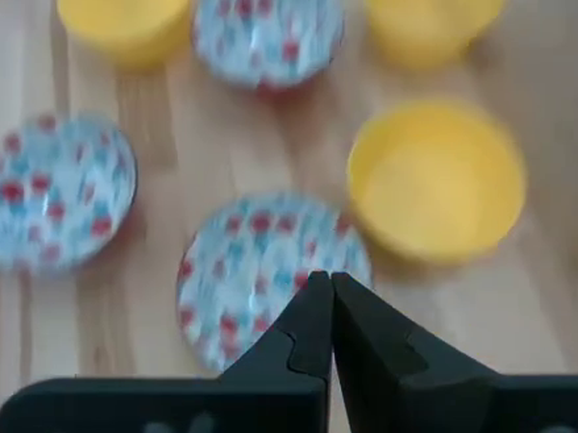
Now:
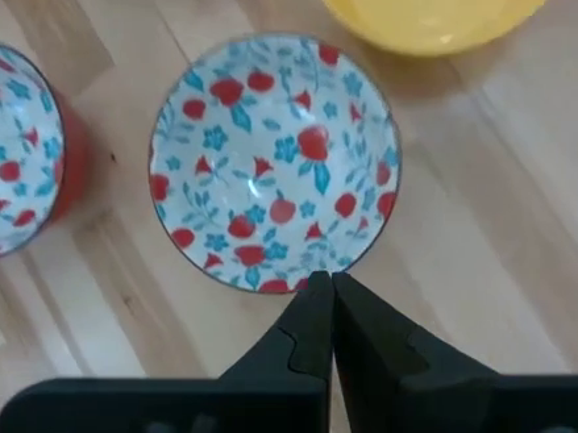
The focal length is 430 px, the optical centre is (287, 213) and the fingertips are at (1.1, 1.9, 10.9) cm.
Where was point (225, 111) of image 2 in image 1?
[252, 236]
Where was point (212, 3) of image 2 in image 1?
[269, 160]
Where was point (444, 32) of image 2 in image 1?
[422, 238]
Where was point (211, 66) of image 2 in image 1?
[256, 202]
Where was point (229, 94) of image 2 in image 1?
[260, 225]
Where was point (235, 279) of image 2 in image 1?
[214, 365]
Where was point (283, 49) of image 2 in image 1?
[312, 211]
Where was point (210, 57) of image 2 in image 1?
[261, 196]
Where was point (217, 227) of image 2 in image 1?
[213, 316]
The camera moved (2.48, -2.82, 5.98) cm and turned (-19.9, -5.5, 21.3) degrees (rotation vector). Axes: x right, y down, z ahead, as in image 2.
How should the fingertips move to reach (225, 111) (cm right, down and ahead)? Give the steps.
Same point in image 1: (252, 236)
Lens distortion: small
Corrected for the turn = (252, 236) rotated by (19.9, 5.5, -21.3) degrees = (275, 91)
Parallax in x = 275 − 225 = 50 px
Pixels from centre = 275 − 287 = -12 px
Depth = (focal length × move right − pixels from centre × move ahead) ÷ parallax = (430 × 2.48 − (-12) × 5.98) ÷ 50 = (1066.4 − (-71.76)) ÷ 50 = 1138.16 ÷ 50 = 22.8 cm
Right of the camera = (x − centre x) × depth ÷ focal length = (225 − 287) × 22.8 ÷ 430 = -3.3 cm
Down from the camera = (y − centre y) × depth ÷ focal length = (111 − 213) × 22.8 ÷ 430 = -5.4 cm
Offset = (right, down, depth) − fingertips = (-3.3, -5.4, 22.8) − (1.1, 1.9, 10.9) = (-4.4, -7.3, 11.9) cm
Is that point where the fingertips would close? no
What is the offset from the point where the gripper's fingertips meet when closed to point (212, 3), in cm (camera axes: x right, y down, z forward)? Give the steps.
Same point in image 1: (269, 160)
Lens distortion: small
Corrected for the turn = (269, 160) rotated by (19.9, 5.5, -21.3) degrees = (260, 2)
Parallax in x = 260 − 212 = 48 px
Pixels from centre = 260 − 287 = -27 px
Depth = (focal length × move right − pixels from centre × move ahead) ÷ parallax = (430 × 2.48 − (-27) × 5.98) ÷ 48 = (1066.4 − (-161.46)) ÷ 48 = 1227.86 ÷ 48 = 25.6 cm
Right of the camera = (x − centre x) × depth ÷ focal length = (212 − 287) × 25.6 ÷ 430 = -4.5 cm
Down from the camera = (y − centre y) × depth ÷ focal length = (3 − 213) × 25.6 ÷ 430 = -12.5 cm
Offset = (right, down, depth) − fingertips = (-4.5, -12.5, 25.6) − (1.1, 1.9, 10.9) = (-5.6, -14.4, 14.7) cm
Is that point where the fingertips would close? no
